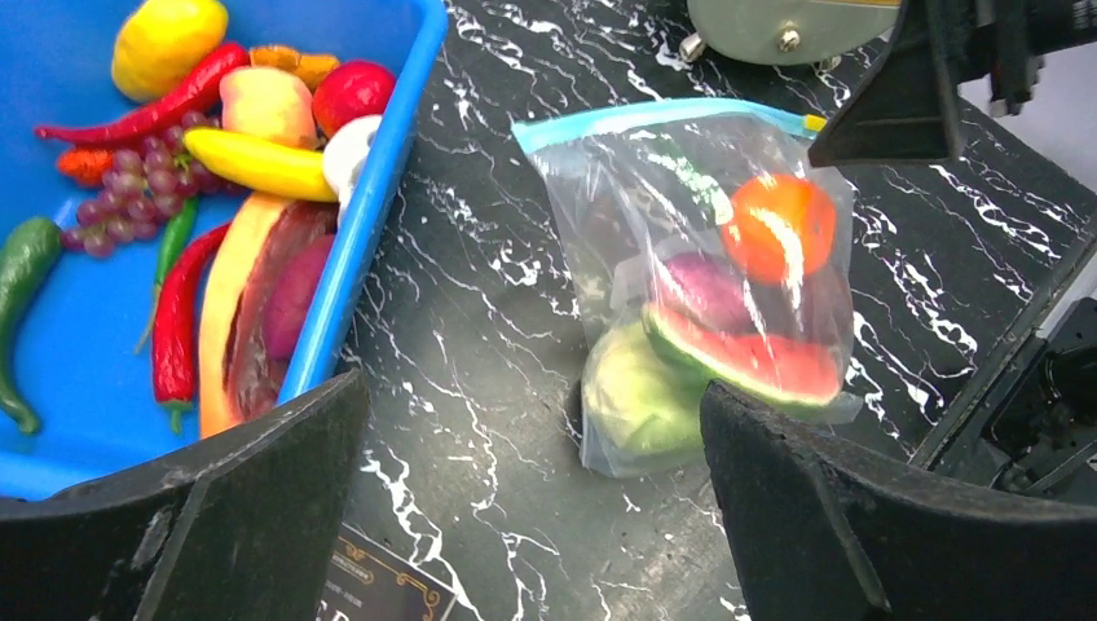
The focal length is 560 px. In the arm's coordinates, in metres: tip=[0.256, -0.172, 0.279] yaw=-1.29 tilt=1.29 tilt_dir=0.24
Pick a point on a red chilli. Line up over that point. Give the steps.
Red chilli: at (172, 326)
Going straight down, the gripper lands at: (481, 496)
Gap right in the image ~ -0.219 m
Gap up in the image ~ 0.104 m
Image right, in the arm's axes = (cos(yaw), sin(yaw)) = (cos(-1.29), sin(-1.29)) = (0.277, -0.961)
Image up, in the arm's axes = (-sin(yaw), cos(yaw)) = (0.961, 0.277)
Move = gap right * image right + gap up * image up = -0.219 * (0.277, -0.961) + 0.104 * (0.961, 0.277) = (0.039, 0.239) m
Goal = tip + move = (0.256, -0.172) + (0.039, 0.239) = (0.295, 0.067) m
Length of the move = sqrt(0.039**2 + 0.239**2) = 0.242 m
Already lined up (within 0.02 m)? 0.242 >= 0.02, so no
